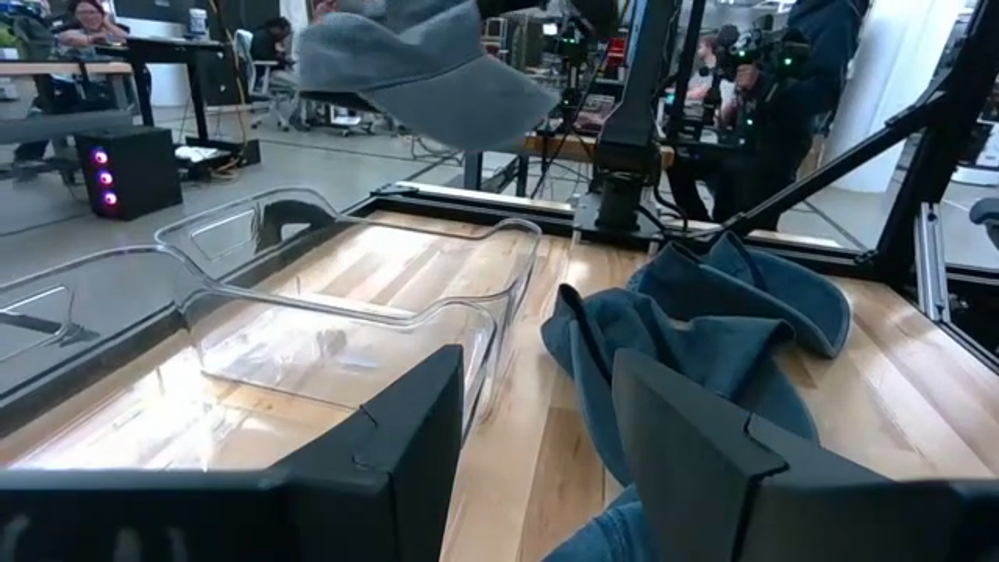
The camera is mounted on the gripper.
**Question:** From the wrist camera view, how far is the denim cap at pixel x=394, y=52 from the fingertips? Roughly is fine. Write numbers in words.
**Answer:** three hundred forty-three millimetres

